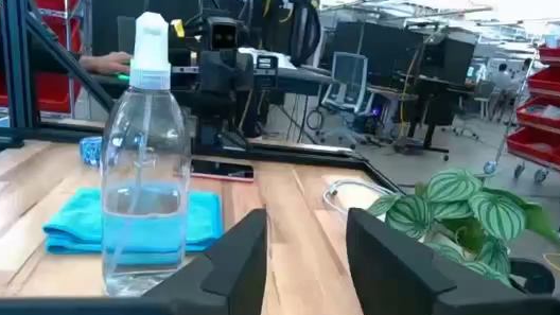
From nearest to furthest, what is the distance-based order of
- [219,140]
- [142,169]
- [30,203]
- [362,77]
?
1. [142,169]
2. [30,203]
3. [219,140]
4. [362,77]

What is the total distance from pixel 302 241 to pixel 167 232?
0.666ft

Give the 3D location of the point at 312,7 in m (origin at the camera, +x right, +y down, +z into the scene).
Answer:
(0.152, -0.702, 1.638)

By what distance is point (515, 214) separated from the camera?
14.26 inches

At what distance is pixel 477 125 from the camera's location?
515.3cm

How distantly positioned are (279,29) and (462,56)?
3.835 m

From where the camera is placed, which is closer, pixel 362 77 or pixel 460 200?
pixel 460 200

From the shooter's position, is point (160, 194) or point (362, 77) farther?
point (362, 77)

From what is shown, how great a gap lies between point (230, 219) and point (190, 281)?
43.2cm

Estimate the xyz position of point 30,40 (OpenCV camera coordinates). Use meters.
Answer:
(-0.465, -0.217, 0.640)

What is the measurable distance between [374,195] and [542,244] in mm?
3151

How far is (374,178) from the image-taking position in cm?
76.3

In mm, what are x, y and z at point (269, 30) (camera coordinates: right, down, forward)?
(-50, -629, 1724)

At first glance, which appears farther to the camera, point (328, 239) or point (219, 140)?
point (219, 140)

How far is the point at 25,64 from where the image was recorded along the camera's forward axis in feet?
2.116

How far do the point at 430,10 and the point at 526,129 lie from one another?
77.44 inches

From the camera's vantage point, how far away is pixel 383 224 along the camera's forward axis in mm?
93

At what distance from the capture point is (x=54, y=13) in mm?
2819

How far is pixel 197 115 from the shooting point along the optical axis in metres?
0.736

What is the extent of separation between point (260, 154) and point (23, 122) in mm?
478

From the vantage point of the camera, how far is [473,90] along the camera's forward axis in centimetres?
471.2

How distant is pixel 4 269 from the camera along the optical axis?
32.4 centimetres

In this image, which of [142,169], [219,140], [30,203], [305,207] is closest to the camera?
[142,169]
